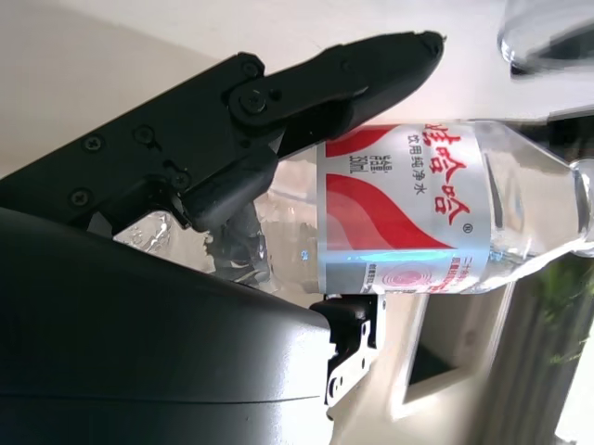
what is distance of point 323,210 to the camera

About 101 mm from the camera.

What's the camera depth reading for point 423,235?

Point 423,235 sits about 100 mm away.

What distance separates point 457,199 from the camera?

100 mm or so.

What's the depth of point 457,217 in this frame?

Around 100 mm.

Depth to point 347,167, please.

103 mm, roughly.

